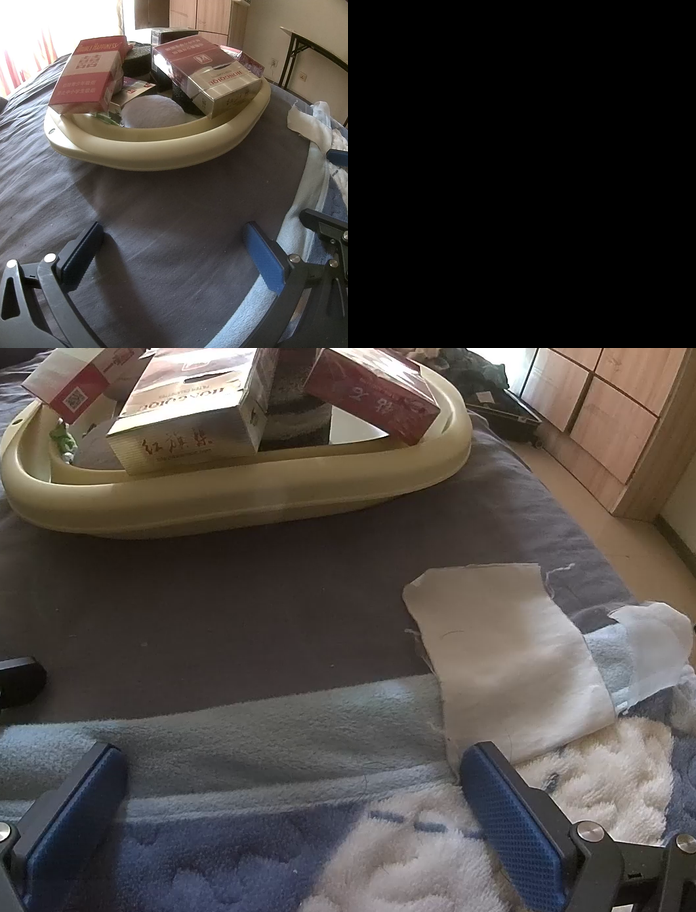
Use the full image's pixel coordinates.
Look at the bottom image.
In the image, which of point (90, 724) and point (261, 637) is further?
point (261, 637)

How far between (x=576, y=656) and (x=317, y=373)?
0.15 meters

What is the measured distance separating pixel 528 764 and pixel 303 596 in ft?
0.33

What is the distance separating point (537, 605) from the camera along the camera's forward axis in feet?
0.53

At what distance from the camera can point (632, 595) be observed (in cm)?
17.0

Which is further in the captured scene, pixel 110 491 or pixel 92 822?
pixel 110 491

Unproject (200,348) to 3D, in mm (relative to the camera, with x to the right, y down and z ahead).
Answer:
(-63, -130, 141)

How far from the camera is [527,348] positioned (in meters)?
1.25

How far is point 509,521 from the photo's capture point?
0.19 meters

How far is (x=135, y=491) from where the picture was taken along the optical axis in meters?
0.13

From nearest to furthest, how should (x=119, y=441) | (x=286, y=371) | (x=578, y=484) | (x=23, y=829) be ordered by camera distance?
1. (x=23, y=829)
2. (x=119, y=441)
3. (x=286, y=371)
4. (x=578, y=484)

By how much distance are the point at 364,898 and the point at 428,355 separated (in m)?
1.70

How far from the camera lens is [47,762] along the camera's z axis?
9.6cm

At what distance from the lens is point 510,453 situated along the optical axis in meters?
0.24

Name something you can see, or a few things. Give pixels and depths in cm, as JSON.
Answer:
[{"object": "white cloth", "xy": [507, 662], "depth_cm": 13.7}, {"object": "red box", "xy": [375, 384], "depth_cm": 14.5}]

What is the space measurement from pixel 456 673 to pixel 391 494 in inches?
3.10

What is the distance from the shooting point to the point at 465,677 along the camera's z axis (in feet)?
0.43

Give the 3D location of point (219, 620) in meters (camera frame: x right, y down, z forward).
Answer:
(-0.047, -0.003, 0.142)
